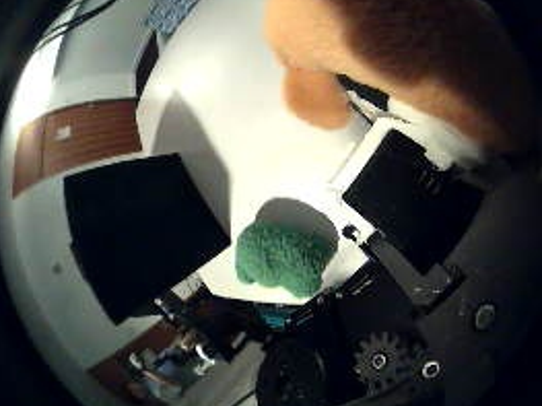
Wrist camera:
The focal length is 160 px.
5.3 centimeters wide hole, the green plush toy at [285, 256] pass or not
Yes or no?
Answer:
No.
How far off is the green plush toy at [285, 256] from whoever took this picture in cm? Leave out the unit.
Answer:
18.0
